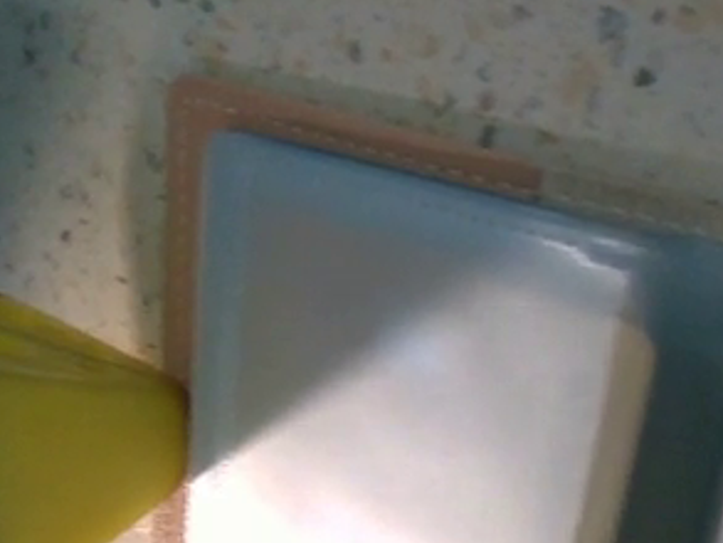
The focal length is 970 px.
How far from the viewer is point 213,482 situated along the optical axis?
13.6 cm

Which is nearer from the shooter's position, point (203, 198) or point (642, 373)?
point (642, 373)

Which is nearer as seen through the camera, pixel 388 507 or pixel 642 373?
pixel 642 373

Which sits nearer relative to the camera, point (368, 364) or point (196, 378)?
point (368, 364)

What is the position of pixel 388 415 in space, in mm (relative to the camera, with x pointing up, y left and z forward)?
(-17, -3, 112)

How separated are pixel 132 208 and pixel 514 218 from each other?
0.072m

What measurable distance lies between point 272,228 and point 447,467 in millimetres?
37

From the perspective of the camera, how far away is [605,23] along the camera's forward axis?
0.097 metres

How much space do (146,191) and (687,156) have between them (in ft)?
0.271

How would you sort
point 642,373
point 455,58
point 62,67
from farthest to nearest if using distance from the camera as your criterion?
point 62,67, point 455,58, point 642,373

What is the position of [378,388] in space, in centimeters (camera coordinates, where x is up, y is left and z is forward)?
(-1.4, -0.2, 11.2)

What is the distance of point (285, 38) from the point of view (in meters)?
0.125

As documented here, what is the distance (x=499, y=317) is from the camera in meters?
0.099

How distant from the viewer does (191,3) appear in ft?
0.443

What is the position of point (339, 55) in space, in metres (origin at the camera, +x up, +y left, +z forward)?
(0.025, 0.002, 0.120)

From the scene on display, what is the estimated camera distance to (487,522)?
0.336 ft

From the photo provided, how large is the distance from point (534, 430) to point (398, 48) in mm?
46

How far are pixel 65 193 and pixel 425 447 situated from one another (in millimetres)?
80

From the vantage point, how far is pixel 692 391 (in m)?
0.088

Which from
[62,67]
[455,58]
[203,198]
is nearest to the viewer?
[455,58]

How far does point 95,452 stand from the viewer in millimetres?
125

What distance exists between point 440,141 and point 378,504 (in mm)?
43

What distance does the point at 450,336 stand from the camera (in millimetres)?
104
